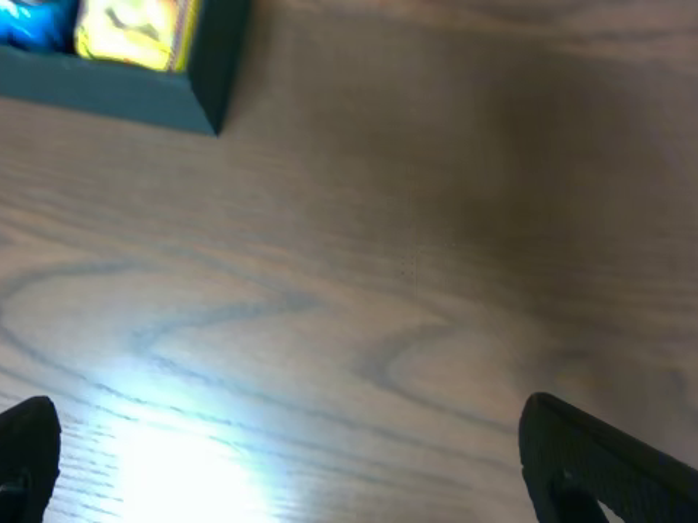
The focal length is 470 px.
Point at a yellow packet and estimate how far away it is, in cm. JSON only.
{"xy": [135, 31], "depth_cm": 20.9}
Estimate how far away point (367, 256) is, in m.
0.282
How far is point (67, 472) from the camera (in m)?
0.278
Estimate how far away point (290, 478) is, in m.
0.272
